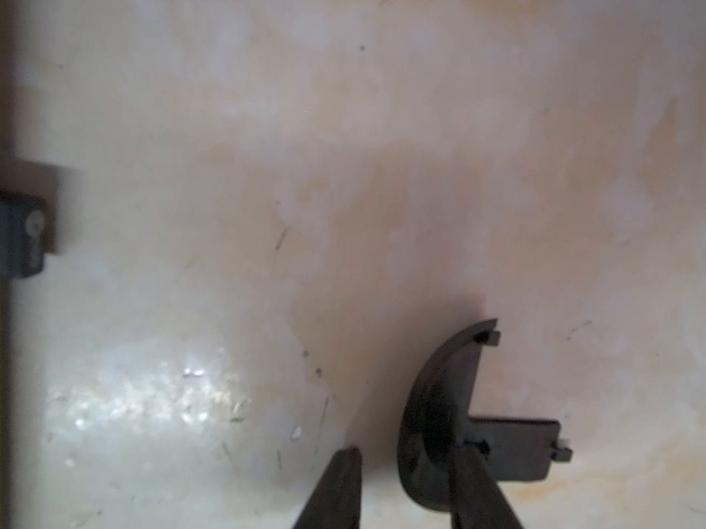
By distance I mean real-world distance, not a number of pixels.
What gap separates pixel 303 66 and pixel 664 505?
0.176 metres

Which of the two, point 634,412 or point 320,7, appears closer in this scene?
point 320,7

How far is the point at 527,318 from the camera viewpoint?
0.097 metres

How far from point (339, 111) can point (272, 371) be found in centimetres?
6.1

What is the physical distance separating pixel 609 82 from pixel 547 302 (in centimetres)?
5.5

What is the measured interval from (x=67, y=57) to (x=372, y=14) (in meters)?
0.060

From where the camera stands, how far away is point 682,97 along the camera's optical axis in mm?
87

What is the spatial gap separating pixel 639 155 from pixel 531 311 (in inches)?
1.92

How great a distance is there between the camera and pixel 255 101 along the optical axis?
8.2 cm

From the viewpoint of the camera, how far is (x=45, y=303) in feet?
0.289

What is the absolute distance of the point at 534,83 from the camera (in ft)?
0.276

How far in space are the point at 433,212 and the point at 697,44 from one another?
81 millimetres

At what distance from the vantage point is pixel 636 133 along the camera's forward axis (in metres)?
0.088

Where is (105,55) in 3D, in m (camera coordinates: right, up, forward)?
(-0.047, 0.038, 0.079)

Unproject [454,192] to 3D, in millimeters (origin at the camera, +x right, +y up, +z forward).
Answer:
(26, 17, 88)

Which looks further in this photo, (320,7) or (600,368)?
(600,368)

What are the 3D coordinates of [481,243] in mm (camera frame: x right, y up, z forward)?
(34, 5, 92)

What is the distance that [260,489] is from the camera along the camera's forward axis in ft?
0.335

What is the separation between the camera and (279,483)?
10.2 cm

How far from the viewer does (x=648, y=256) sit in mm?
95
